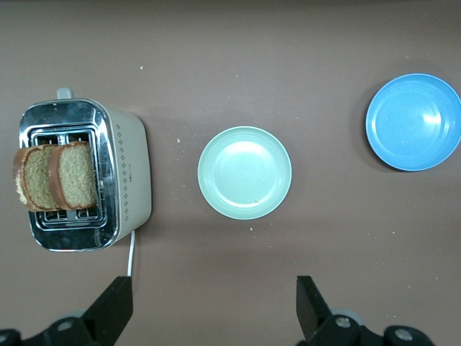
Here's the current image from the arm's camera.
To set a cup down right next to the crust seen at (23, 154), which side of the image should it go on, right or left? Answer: Left.
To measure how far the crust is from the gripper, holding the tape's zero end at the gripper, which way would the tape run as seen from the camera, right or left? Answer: Left.
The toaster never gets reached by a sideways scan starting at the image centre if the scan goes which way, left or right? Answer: Right.
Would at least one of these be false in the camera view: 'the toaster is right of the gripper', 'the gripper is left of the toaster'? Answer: Yes.
